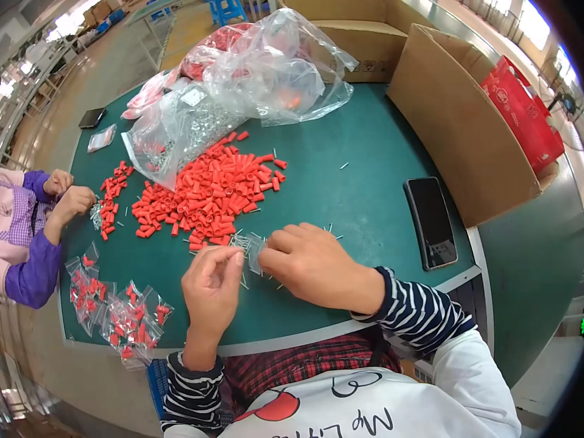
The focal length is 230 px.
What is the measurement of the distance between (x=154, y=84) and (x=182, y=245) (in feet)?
1.608

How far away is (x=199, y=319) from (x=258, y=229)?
0.177 metres

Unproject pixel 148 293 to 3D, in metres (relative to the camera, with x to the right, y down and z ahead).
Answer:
(-0.252, 0.134, 0.324)

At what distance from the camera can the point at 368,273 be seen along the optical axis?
228mm

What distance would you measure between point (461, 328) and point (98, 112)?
1.045m

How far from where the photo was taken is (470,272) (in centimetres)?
31.7

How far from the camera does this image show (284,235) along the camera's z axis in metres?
0.250

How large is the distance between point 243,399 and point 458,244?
1.565 ft

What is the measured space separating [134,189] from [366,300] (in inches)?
19.15

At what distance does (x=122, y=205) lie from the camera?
0.387 m

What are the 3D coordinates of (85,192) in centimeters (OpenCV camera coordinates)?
(-46.9, -6.6, 34.7)

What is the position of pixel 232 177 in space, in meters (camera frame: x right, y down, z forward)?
(-0.101, -0.072, 0.370)

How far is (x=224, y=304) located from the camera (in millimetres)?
234

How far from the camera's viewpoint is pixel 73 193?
1.044 ft

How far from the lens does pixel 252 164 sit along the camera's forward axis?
15.03 inches

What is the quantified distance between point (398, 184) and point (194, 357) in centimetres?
42.5

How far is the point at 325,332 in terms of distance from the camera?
0.980ft

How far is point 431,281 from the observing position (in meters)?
0.314
